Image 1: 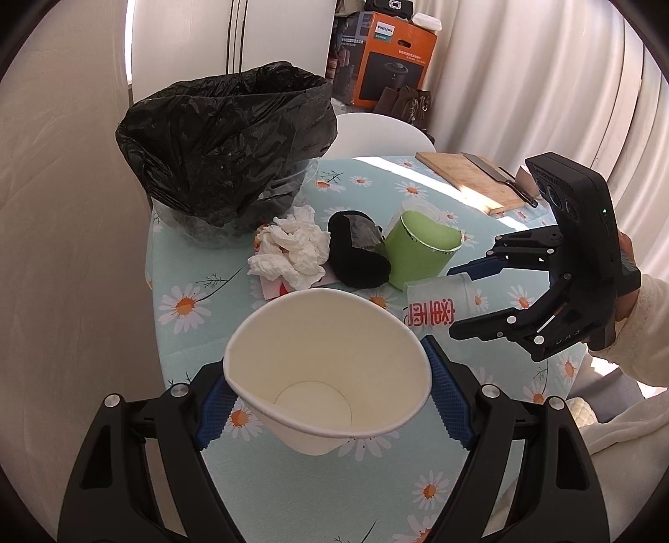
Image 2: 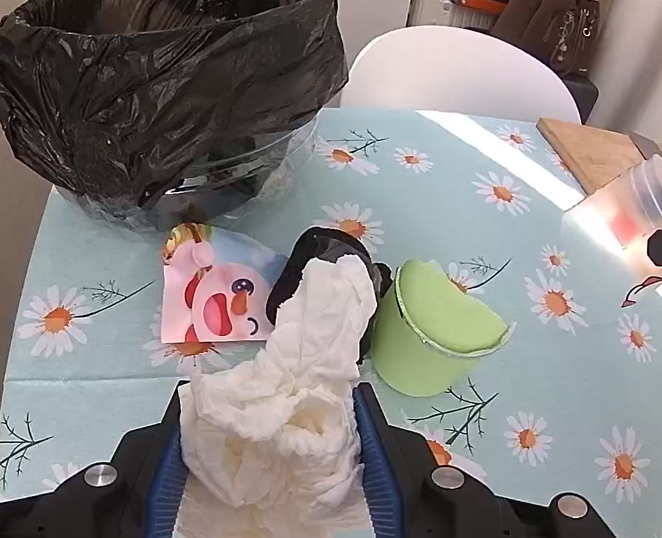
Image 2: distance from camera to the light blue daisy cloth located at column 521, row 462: 0.26 m
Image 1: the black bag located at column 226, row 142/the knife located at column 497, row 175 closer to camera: the black bag
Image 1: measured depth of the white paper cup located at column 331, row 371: 0.13 m
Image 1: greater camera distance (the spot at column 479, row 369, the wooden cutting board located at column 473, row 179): the wooden cutting board located at column 473, row 179
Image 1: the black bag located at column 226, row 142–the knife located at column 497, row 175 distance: 0.72 m
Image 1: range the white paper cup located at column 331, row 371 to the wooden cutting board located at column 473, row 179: 0.59 m
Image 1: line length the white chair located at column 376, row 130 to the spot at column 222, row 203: 0.54 m
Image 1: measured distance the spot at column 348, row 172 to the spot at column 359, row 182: 0.04 m
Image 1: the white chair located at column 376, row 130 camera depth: 0.60 m
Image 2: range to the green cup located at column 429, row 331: 0.21 m
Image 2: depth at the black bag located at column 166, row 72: 0.19 m
